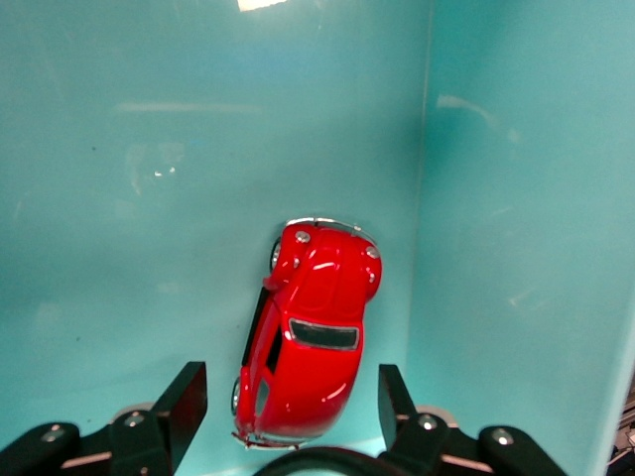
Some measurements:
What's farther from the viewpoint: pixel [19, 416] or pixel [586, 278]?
Pixel [19, 416]
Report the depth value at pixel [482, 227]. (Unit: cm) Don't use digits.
Seventeen centimetres
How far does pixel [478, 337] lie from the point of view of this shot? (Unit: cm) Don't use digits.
Eighteen centimetres
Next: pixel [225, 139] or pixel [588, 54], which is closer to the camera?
Pixel [588, 54]
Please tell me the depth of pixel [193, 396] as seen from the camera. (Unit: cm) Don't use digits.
Fourteen centimetres
